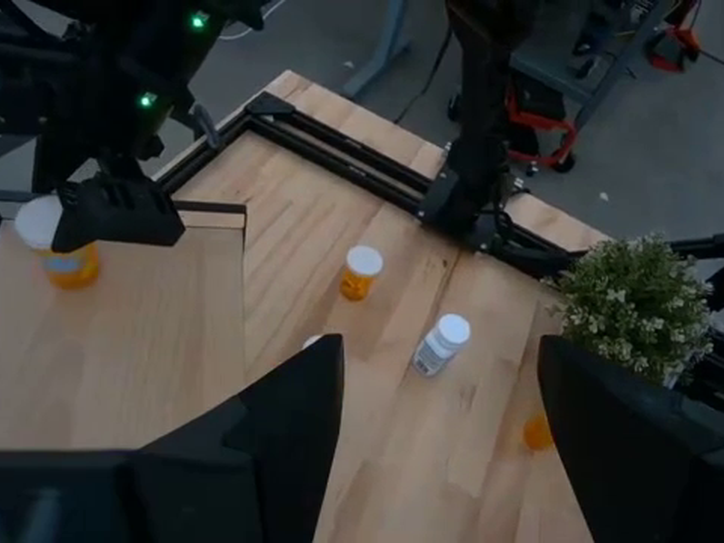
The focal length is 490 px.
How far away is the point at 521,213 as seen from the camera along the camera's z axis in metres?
0.841

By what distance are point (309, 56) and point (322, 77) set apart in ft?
0.563

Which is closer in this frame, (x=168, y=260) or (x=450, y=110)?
(x=168, y=260)

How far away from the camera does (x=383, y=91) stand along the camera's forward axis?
2429 millimetres

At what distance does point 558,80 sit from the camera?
207.1cm

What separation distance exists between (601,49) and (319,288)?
2516 millimetres

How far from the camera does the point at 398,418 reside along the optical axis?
567 mm

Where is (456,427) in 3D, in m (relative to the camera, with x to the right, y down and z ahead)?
(0.114, 0.187, 0.576)

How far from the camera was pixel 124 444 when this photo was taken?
0.357 m

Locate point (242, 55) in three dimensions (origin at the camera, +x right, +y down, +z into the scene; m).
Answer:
(-0.560, -1.020, 2.351)

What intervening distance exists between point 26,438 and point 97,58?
0.253 meters

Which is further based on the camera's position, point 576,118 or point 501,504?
point 576,118

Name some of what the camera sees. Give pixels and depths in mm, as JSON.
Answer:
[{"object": "orange bottle", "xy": [74, 273], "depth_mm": 403}]

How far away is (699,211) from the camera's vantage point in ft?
7.992

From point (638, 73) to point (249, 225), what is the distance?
11.656 feet

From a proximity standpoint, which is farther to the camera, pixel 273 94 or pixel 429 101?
pixel 429 101

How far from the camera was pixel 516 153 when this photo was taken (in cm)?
231.0

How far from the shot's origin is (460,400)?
0.598 metres
